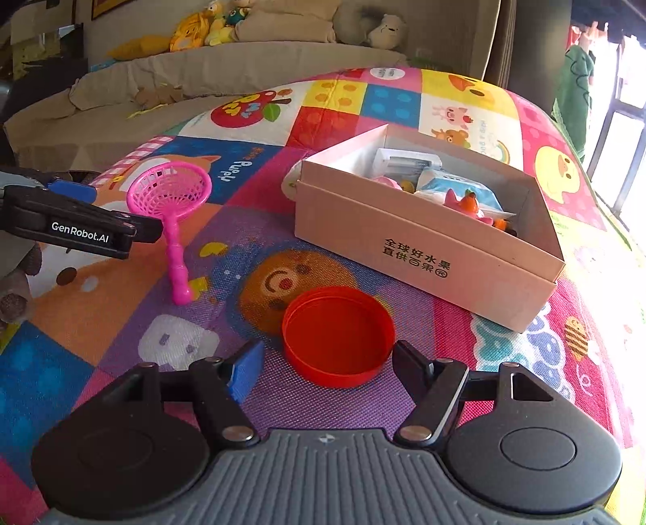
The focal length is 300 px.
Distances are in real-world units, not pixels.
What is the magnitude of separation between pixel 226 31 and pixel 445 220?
1527 mm

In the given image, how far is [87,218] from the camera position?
12.1 centimetres

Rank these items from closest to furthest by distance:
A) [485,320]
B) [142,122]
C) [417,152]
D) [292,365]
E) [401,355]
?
[401,355], [292,365], [485,320], [417,152], [142,122]

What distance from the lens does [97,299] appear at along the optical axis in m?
0.176

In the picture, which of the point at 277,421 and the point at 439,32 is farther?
the point at 439,32

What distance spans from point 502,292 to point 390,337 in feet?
0.305

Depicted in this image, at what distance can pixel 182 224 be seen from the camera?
0.255 metres

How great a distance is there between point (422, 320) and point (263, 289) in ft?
0.365

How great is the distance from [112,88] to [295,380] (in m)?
2.117

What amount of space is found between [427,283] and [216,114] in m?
0.467

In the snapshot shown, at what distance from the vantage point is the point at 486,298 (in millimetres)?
189

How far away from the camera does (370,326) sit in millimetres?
162

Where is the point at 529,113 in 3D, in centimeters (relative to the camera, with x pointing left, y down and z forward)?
(-41.5, -32.6, 44.7)

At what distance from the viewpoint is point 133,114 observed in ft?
3.241

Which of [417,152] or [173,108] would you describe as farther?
[173,108]

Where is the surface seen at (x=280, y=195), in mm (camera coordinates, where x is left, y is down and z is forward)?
(49, -82, 308)

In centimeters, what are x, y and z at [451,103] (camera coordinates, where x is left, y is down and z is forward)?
(-22.8, -30.9, 45.4)

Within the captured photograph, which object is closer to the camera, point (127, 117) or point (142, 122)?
point (142, 122)

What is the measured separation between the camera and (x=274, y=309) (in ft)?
0.627

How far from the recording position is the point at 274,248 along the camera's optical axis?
0.780 feet

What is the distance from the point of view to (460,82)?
484 mm

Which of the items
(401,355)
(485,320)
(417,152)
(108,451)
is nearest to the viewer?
(108,451)

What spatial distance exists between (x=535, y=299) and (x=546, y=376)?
5.8 centimetres
